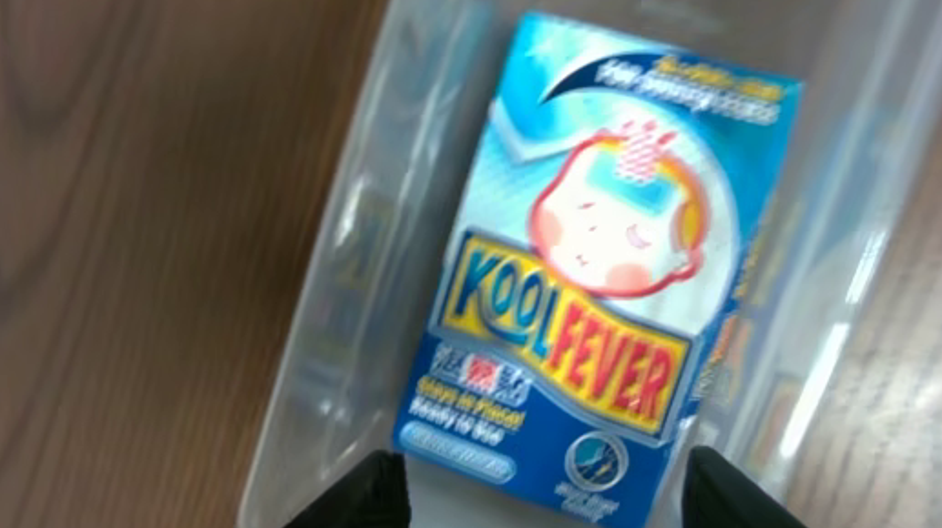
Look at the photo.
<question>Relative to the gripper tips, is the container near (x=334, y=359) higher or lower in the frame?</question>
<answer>Higher</answer>
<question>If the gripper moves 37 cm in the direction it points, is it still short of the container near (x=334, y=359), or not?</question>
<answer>No</answer>
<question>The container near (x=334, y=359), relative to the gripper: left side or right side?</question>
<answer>left</answer>
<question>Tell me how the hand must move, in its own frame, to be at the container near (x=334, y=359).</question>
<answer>8.7 cm left, 8.2 cm down, 15.1 cm forward</answer>
